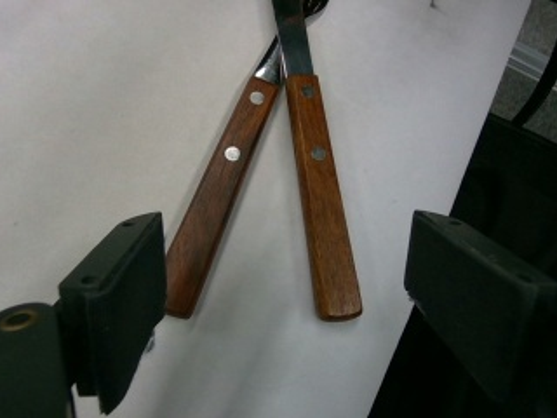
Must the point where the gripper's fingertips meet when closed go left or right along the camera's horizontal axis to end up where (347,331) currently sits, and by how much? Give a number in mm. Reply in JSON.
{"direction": "right", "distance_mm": 22}

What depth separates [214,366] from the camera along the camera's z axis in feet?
0.426

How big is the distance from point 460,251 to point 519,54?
120.5 cm

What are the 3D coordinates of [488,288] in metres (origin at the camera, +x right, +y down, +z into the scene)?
(0.040, 0.015, 0.074)

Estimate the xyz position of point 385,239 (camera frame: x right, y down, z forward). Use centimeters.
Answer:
(4.3, 1.2, 15.4)

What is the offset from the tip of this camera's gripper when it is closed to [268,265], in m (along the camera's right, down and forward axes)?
(-0.007, 0.014, 0.029)

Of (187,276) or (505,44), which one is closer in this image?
(187,276)

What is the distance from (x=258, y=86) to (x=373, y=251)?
81 millimetres

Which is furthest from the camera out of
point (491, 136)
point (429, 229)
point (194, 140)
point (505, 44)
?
point (491, 136)

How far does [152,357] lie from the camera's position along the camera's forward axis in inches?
5.01

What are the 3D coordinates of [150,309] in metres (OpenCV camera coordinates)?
(-0.029, 0.023, 0.085)

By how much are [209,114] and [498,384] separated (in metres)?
0.132

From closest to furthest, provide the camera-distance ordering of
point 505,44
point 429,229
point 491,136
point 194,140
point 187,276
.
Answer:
point 429,229 → point 187,276 → point 194,140 → point 505,44 → point 491,136

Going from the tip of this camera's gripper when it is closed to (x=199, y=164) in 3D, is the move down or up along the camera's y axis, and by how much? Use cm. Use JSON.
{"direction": "up", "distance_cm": 2.5}

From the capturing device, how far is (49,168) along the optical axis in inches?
5.50

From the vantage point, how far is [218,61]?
0.542ft

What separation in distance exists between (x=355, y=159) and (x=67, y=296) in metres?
0.127

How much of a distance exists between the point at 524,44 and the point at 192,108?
1.207 metres

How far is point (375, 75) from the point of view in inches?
6.96

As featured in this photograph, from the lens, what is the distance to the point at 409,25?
0.620 feet

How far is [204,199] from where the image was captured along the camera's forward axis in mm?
136

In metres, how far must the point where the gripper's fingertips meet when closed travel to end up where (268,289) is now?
0.036

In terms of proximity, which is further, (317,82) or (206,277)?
(317,82)

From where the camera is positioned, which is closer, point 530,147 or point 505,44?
point 505,44

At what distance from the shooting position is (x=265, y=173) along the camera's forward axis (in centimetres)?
15.4

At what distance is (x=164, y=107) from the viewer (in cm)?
15.5

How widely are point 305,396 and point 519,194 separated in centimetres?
20.9
